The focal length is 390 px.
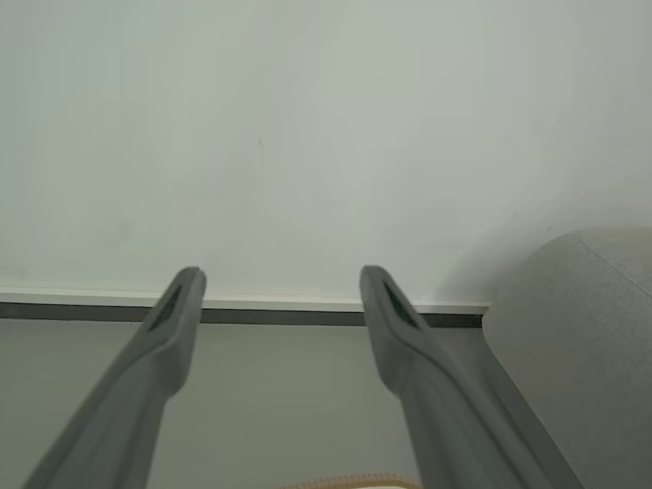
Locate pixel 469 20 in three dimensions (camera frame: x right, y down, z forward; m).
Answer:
(0.180, -0.283, 0.493)

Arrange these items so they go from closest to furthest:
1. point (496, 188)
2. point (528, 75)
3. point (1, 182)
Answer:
point (1, 182) < point (528, 75) < point (496, 188)

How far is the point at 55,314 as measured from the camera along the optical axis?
58.6cm

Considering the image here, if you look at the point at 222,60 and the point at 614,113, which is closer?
the point at 222,60

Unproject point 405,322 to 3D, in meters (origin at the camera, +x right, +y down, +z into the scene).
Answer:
(0.016, 0.016, 0.086)

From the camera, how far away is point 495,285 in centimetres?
82.1

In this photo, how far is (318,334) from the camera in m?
0.713

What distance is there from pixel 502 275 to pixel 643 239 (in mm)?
271

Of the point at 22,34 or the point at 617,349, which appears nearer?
the point at 22,34

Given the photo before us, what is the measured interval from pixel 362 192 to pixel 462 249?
244 millimetres

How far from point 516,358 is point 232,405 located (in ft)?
1.384

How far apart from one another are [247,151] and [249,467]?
1.358ft

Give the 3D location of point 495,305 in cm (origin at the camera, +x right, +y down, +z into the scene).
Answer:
(27.2, 9.9, 68.3)

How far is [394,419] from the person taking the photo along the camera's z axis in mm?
608

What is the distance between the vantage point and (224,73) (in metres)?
0.451

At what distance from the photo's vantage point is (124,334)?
0.603 m

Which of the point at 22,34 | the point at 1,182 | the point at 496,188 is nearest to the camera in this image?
the point at 22,34

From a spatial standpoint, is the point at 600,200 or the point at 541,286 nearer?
the point at 541,286

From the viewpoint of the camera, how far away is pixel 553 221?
75.0 cm

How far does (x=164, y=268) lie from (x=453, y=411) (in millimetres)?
602

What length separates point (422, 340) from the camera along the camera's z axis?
8.0cm

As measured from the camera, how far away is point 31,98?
1.328 feet

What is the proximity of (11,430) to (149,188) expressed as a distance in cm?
36.1
